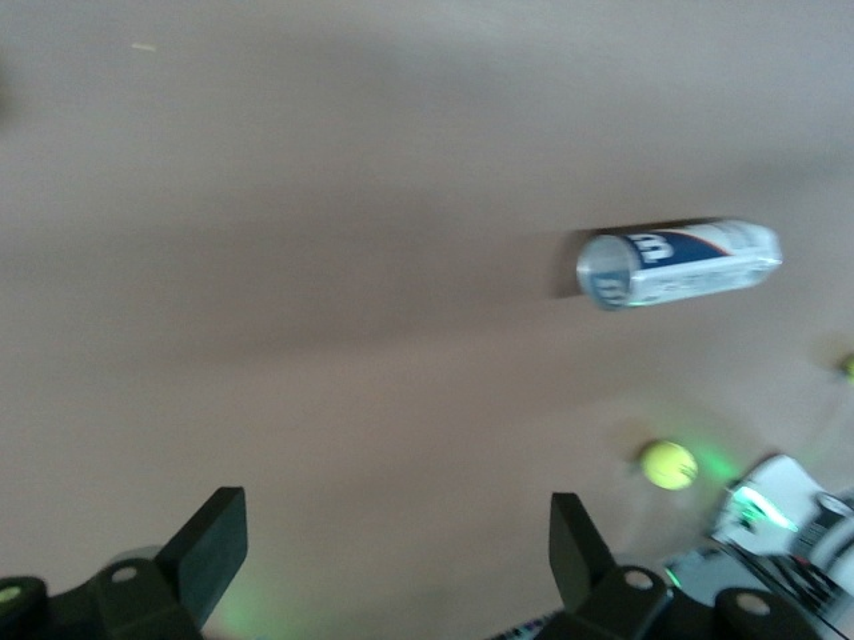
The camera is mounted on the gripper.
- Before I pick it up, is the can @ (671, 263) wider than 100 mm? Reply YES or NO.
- NO.
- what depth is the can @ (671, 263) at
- Depth: 0.506 m.
